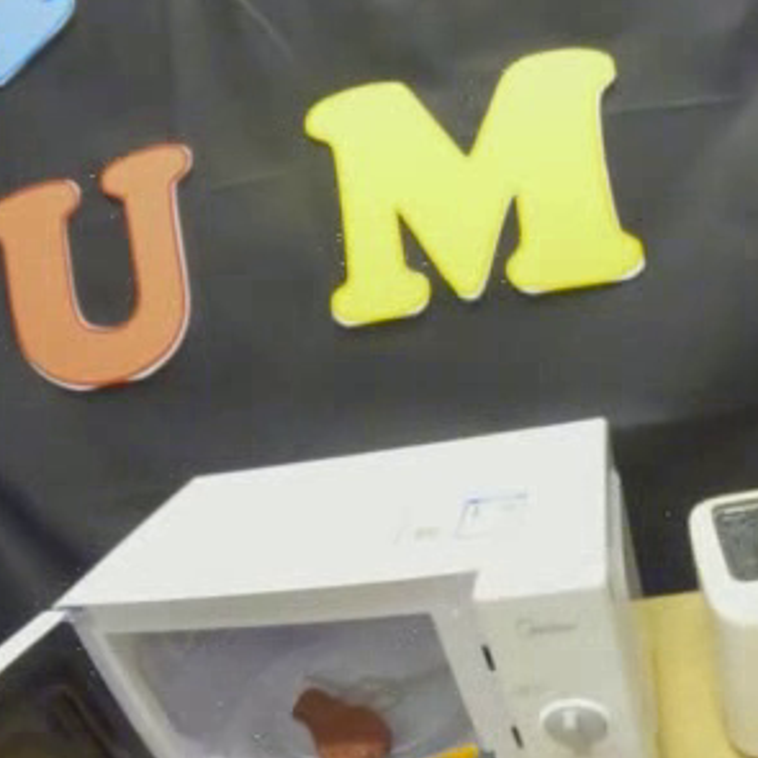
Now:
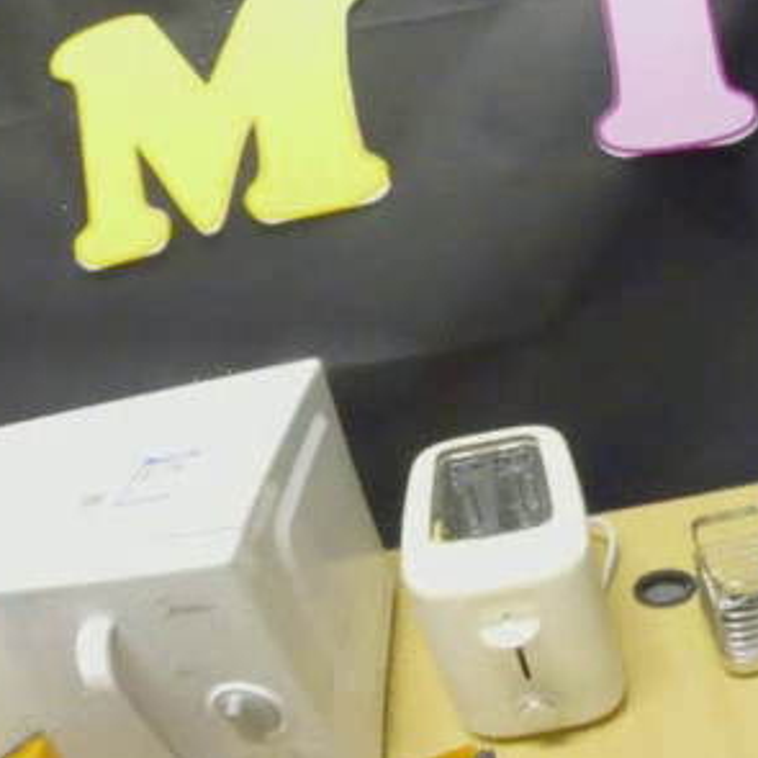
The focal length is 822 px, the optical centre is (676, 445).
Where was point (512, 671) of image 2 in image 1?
out of view
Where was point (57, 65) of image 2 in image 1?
[312, 124]
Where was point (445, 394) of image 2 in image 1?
[699, 457]
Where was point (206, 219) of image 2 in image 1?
[468, 285]
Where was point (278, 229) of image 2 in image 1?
[538, 299]
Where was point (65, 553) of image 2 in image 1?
[410, 577]
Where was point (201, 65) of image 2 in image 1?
[461, 137]
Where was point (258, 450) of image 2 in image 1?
[591, 493]
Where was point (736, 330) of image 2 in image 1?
out of view
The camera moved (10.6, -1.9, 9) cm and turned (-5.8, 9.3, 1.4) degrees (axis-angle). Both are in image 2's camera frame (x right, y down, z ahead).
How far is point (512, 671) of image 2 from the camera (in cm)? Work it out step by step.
Same point in image 1: out of view, so can't triangulate
Depth ≈ 49.8 cm
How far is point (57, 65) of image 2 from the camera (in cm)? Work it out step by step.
Same point in image 1: (312, 124)
Lens distortion: too large to triangulate
Depth ≈ 61.4 cm
